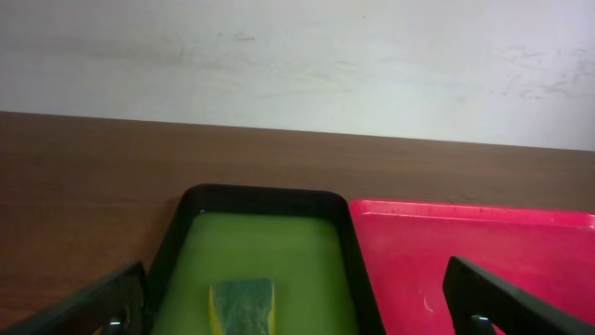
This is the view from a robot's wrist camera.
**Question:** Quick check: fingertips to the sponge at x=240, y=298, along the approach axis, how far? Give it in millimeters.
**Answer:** 105 millimeters

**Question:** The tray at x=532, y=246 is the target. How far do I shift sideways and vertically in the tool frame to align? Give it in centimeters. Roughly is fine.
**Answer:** right 30 centimeters, then down 19 centimeters

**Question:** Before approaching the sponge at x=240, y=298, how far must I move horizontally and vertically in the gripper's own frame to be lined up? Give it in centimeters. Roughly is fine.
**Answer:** left 5 centimeters, then down 13 centimeters

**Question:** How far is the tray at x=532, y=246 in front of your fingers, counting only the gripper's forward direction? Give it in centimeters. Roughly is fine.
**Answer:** 23 centimeters

